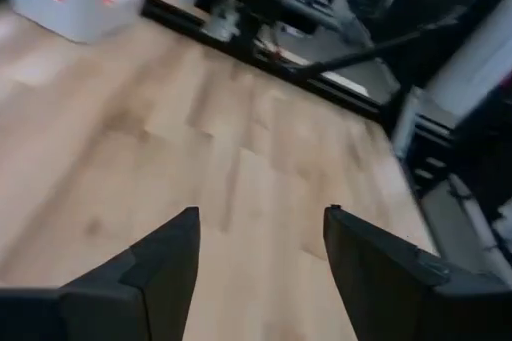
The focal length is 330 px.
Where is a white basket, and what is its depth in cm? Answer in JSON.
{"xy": [83, 15], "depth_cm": 45.2}
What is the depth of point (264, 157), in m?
0.47
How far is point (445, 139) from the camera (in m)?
0.77
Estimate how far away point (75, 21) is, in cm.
45.5
